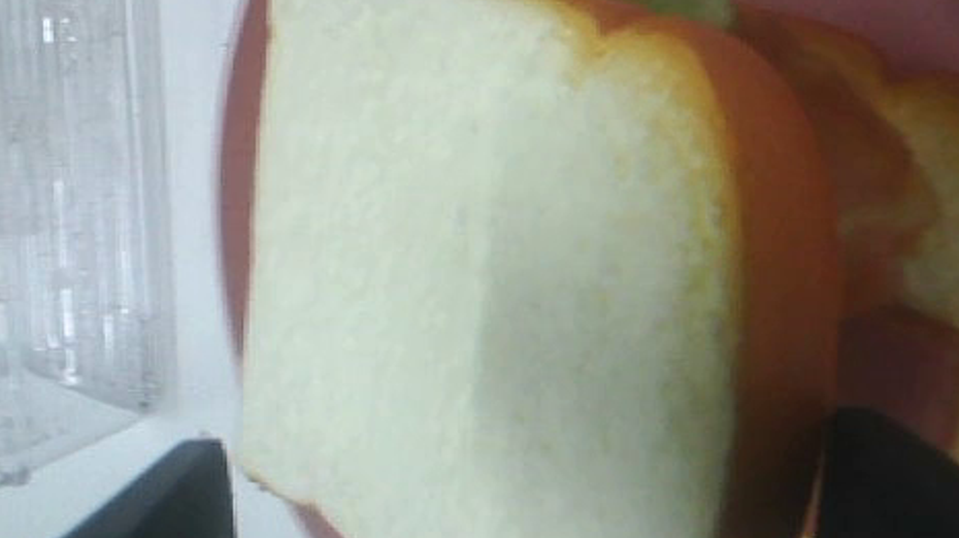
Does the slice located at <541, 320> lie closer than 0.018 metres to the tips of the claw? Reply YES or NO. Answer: NO
